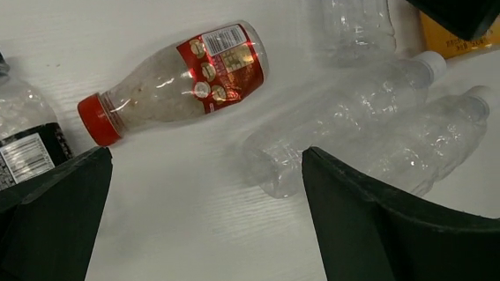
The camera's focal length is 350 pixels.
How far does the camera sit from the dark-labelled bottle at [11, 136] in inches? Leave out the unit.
8.5
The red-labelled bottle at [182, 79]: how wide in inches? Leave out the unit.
2.3
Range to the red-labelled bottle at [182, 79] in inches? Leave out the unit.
10.0
